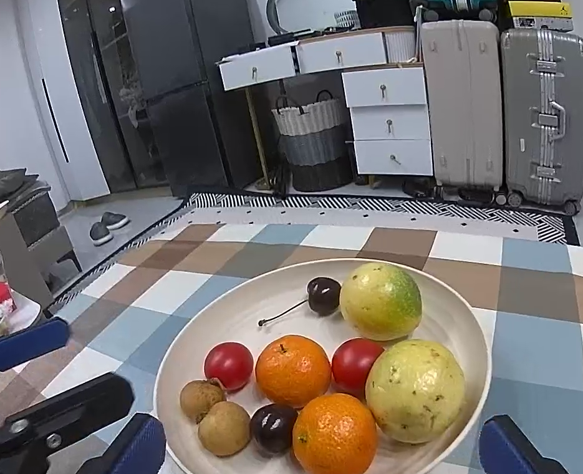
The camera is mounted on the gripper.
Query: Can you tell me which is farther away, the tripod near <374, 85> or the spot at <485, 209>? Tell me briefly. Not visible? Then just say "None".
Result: None
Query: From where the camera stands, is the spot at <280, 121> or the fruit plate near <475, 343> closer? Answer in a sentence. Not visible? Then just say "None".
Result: Weighing the spot at <280, 121> against the fruit plate near <475, 343> for camera distance, the nearer is the fruit plate near <475, 343>.
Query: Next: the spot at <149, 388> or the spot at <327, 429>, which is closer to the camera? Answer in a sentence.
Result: For the spot at <149, 388> versus the spot at <327, 429>, closer to the camera is the spot at <327, 429>.
